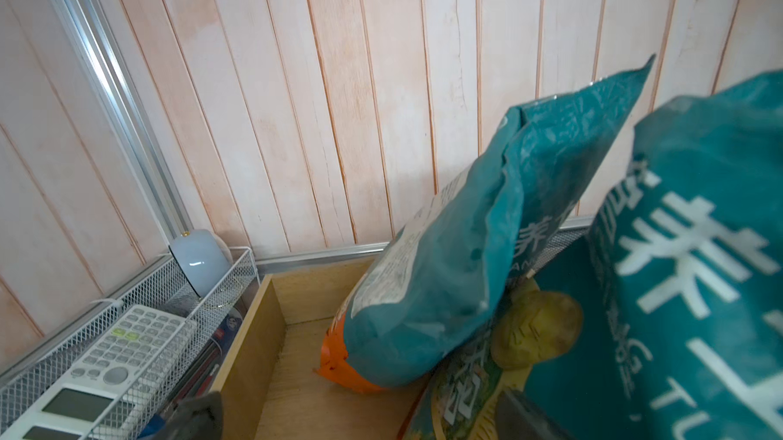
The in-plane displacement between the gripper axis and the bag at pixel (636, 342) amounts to 3.4 inches right and 0.8 inches up.
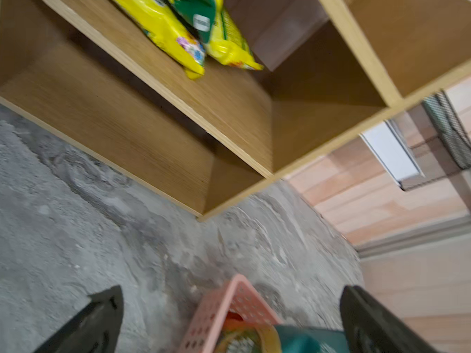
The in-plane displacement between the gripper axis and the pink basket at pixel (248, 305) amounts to 0.9 inches right and 8.7 inches down.
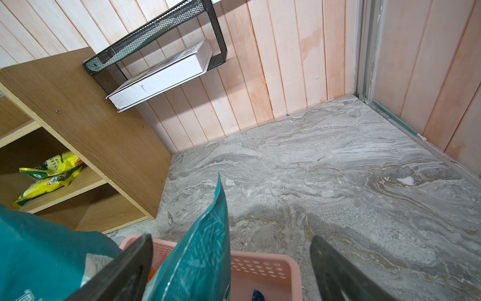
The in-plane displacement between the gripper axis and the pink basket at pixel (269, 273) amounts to 2.3 inches right and 7.3 inches down.
